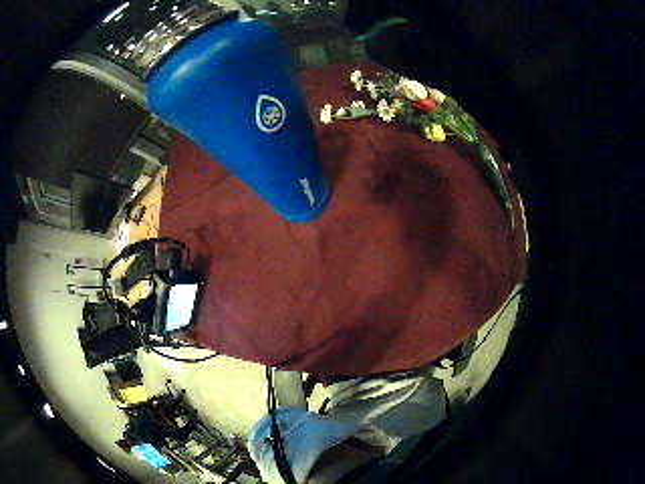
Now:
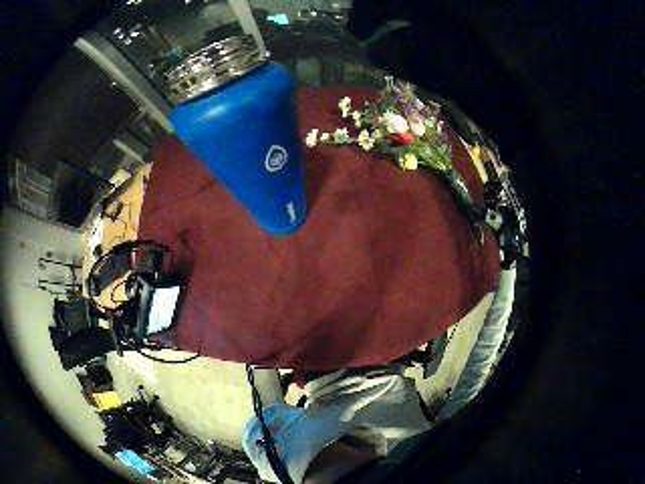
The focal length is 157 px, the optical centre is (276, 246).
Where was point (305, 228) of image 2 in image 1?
[327, 214]
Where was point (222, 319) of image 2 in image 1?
[242, 317]
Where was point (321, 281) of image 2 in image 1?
[348, 274]
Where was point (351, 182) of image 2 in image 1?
[374, 159]
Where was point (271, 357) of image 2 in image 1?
[293, 360]
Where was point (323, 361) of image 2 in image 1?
[351, 365]
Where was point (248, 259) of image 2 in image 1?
[267, 252]
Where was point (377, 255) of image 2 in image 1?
[411, 241]
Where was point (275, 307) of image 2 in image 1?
[296, 304]
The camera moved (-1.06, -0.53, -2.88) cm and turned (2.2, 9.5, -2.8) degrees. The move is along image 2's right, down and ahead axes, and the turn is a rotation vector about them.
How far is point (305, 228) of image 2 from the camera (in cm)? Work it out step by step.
Same point in image 1: (327, 214)
Lens distortion: small
Without the rotation = (327, 214) rotated by (-2.2, -9.5, 2.8) degrees = (300, 223)
Disparity in x = 300 − 305 = -5 px, too small to triangulate
Depth ≈ 28.0 cm
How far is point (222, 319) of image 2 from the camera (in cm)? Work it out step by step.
Same point in image 1: (242, 317)
Lens distortion: too large to triangulate
Depth ≈ 31.1 cm
